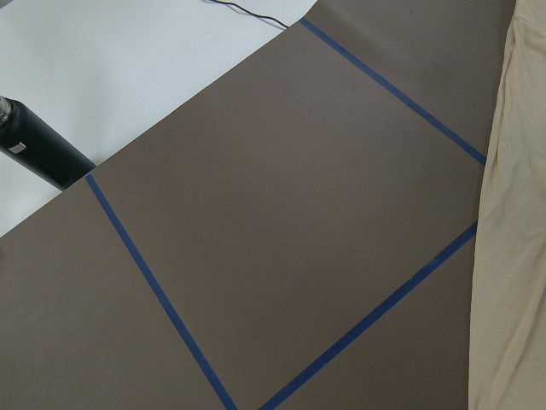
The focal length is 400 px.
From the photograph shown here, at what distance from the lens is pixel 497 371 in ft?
1.26

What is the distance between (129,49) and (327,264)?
25.23 inches

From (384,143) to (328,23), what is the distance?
8.95 inches

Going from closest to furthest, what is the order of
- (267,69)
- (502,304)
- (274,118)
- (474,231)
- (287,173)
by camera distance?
(502,304) < (474,231) < (287,173) < (274,118) < (267,69)

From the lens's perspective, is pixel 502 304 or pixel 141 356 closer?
pixel 502 304

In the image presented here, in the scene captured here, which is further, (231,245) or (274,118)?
(274,118)

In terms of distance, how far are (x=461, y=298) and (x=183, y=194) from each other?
0.36m

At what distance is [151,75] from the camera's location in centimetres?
77.5

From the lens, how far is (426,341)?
1.341 ft

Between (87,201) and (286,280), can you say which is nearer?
(286,280)

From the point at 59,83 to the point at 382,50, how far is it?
25.48 inches

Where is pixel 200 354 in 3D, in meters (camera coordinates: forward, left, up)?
(0.444, 0.082, -0.164)

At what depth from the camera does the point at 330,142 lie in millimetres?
522

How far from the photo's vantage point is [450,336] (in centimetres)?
40.6

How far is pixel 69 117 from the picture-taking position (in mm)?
770

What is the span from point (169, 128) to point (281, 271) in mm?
274

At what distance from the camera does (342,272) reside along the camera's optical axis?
1.483ft

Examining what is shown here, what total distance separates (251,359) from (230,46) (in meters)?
0.59

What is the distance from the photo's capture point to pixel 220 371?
0.43 metres

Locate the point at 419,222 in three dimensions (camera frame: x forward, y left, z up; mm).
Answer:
(459, -169, -17)

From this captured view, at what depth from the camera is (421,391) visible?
1.286 ft

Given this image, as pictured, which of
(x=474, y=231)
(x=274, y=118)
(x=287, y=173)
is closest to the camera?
(x=474, y=231)

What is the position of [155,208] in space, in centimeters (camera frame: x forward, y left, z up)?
(53.0, 15.7, -0.2)
